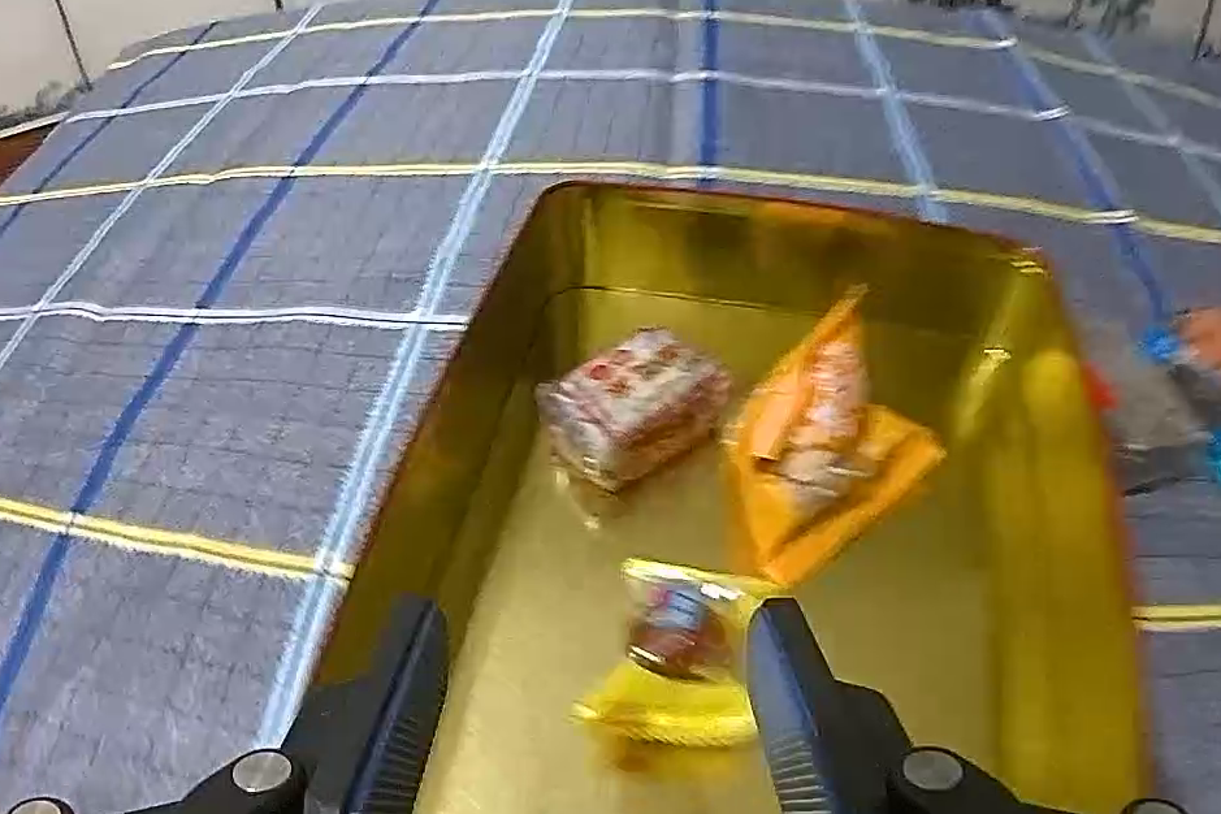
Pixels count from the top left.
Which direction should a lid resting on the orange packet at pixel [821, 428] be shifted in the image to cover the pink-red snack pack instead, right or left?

left

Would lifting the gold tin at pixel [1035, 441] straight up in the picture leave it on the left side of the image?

no

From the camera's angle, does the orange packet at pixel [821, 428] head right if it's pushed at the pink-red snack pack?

no

